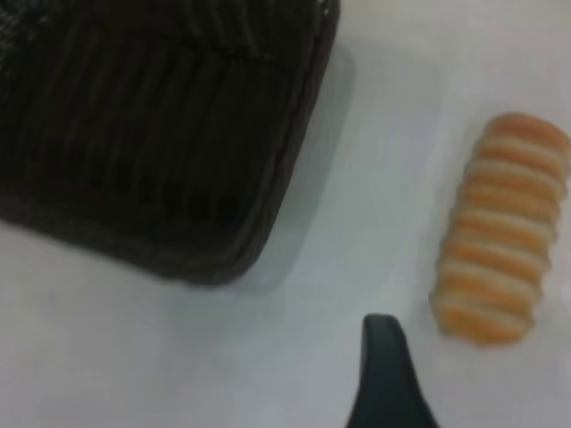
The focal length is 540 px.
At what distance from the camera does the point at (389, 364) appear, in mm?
about 100 millimetres
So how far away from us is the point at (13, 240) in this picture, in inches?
about 17.2 inches
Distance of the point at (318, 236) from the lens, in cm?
about 39.2 centimetres
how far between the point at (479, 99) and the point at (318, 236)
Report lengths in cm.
about 15.3 centimetres
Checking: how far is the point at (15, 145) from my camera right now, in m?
about 0.448 metres
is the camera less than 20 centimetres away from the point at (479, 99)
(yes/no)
no
